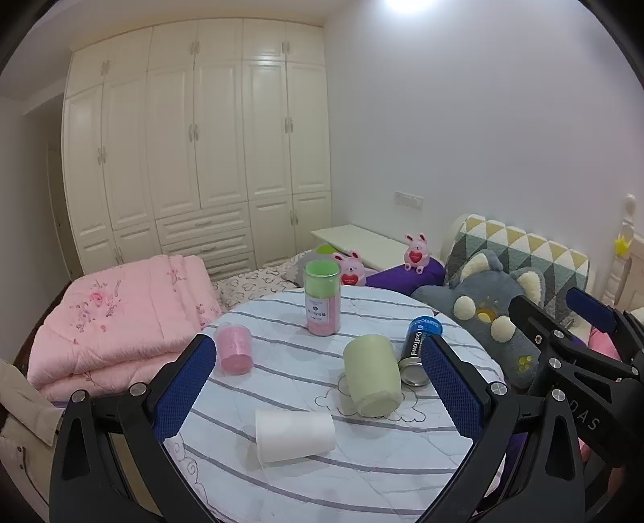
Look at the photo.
[request] How far back from the lens is the white paper cup at (x=293, y=436)? (Unit: cm) Leave out the unit.
[reply] 21.5
[request] What's the range from the camera to point (x=514, y=270)? (Unit: cm) Leave out the unit.
[reply] 69.6
[request] How far off is the pale green plastic cup at (x=372, y=376) from point (x=360, y=110)? (Unit: cm) Leave out the unit.
[reply] 187.9
